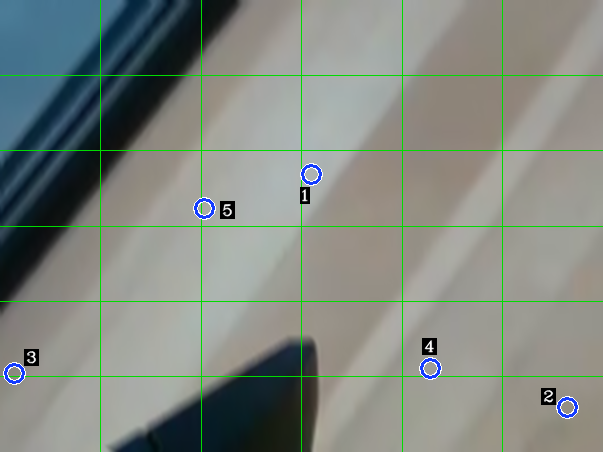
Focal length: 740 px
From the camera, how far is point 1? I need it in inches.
11.0 inches from the camera.
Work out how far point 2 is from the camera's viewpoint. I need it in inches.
It's about 8.0 inches away.
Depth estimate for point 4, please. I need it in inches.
It's roughly 8.9 inches from the lens.
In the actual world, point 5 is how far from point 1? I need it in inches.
1.8 inches or so.
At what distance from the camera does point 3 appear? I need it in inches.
11.9 inches, roughly.
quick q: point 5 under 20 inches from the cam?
Yes.
